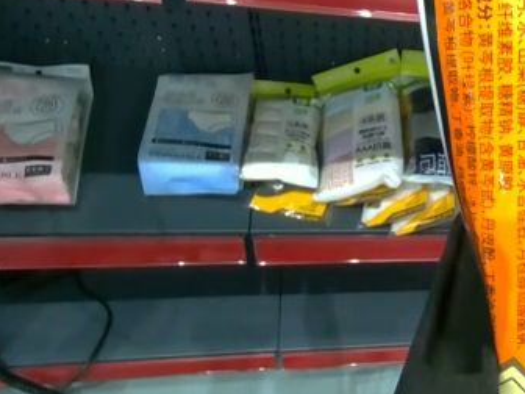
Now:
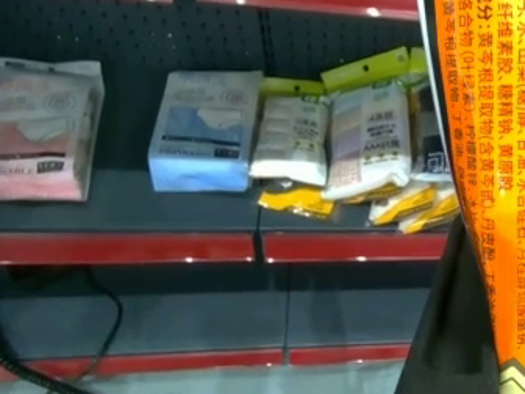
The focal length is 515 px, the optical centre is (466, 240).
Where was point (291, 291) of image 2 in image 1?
[283, 295]
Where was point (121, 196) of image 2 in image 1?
[110, 199]
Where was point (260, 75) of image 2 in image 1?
[251, 78]
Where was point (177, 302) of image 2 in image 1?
[168, 307]
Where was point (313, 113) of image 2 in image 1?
[304, 115]
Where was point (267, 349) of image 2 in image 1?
[260, 353]
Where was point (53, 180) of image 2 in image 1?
[41, 184]
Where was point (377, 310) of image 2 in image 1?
[370, 313]
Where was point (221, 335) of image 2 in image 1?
[212, 339]
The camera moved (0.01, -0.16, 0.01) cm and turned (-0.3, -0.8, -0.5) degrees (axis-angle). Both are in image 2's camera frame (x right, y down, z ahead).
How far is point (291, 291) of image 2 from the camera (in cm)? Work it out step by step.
Same point in image 1: (283, 295)
Lens distortion: small
Corrected for the turn = (283, 295) rotated by (0.3, 0.8, 0.5) degrees = (291, 290)
Disparity in y = 290 − 291 = -1 px, too small to triangulate
Depth ≈ 105.5 cm
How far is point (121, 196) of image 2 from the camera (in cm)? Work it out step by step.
Same point in image 1: (110, 199)
Lens distortion: small
Corrected for the turn = (110, 199) rotated by (0.3, 0.8, 0.5) degrees = (121, 194)
Disparity in y = 194 − 196 = -2 px, too small to triangulate
Depth ≈ 67.4 cm
